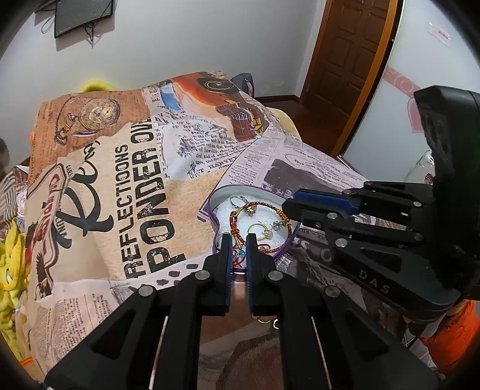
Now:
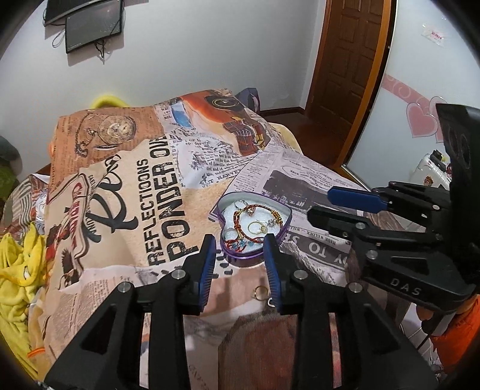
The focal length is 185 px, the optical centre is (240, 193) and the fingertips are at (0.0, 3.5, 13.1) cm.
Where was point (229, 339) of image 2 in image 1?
[229, 370]
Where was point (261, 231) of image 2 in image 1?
[265, 236]
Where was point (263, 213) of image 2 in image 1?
[266, 212]
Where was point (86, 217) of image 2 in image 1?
[56, 217]
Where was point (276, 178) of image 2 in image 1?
[279, 168]
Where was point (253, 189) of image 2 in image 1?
[251, 181]
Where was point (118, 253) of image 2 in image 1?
[89, 263]
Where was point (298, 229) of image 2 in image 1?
[307, 232]
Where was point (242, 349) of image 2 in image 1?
[244, 382]
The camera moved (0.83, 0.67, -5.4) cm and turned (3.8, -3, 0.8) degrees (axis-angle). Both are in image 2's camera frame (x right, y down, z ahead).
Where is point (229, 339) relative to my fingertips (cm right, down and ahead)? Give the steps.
Match in image 1: (229, 370)
Lens distortion: too large to triangulate
Depth: about 14.3 cm
Right of the camera: about -1.1 cm
Down from the camera: about 14.7 cm
Offset = (right, down, depth) - fingertips = (-1.1, 14.7, 14.3) - (0.0, 3.5, 13.1) = (-1.1, 11.2, 1.2) cm
Between the fingers? no
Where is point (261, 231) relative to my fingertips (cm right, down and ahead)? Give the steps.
Match in image 1: (265, 236)
Lens distortion: small
Without the rotation = (265, 236) rotated by (-3.8, 3, -0.8) degrees = (276, 249)
Parallax in y = 249 - 231 = 18 px
Pixels from centre = 249 - 193 = 56 px
Depth = (focal length * move down - pixels from centre * move ahead) / parallax = (185 * 0.67 - 56 * (-5.4)) / 18 = (123.95 - (-302.4)) / 18 = 426.35 / 18 = 23.7 cm
Right of the camera: about 2.8 cm
Down from the camera: about 5.0 cm
Offset = (right, down, depth) - fingertips = (2.8, 5.0, 23.7) - (0.0, 3.5, 13.1) = (2.8, 1.5, 10.6) cm
Between the fingers? no
